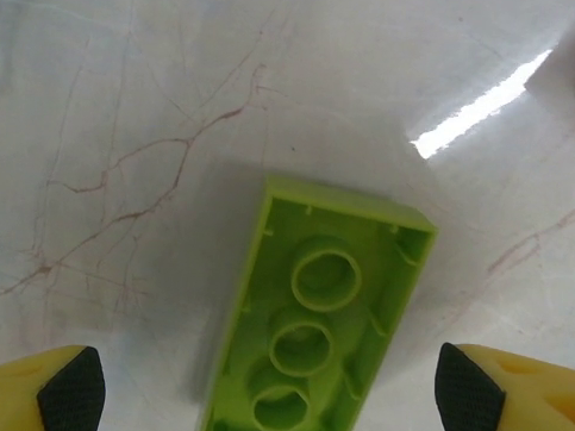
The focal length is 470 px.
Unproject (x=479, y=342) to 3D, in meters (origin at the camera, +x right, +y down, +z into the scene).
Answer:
(0.046, 0.030, 0.115)

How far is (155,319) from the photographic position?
102 mm

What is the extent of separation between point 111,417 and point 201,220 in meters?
0.06

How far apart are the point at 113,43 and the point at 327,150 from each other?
0.143 feet

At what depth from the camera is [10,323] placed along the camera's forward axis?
9.8 centimetres

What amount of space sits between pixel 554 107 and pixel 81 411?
0.349 ft

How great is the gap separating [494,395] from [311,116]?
5.6 cm

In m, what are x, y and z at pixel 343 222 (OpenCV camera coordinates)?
(0.011, 0.001, 0.090)

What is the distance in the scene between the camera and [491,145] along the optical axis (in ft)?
0.31

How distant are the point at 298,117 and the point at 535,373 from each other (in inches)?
2.31

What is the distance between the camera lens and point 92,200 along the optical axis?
0.293 ft

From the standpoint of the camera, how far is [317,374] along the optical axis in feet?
0.34

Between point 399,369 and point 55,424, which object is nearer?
point 55,424

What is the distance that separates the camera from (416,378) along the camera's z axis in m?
0.12

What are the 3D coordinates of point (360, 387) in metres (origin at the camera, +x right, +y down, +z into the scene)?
(0.015, 0.036, 0.099)

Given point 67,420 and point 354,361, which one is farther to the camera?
point 354,361

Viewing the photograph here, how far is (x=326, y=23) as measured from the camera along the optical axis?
0.268 ft

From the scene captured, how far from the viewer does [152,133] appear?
86mm

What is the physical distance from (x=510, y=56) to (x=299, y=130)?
4.2 cm

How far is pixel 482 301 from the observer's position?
110 millimetres

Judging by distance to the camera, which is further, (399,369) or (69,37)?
(399,369)
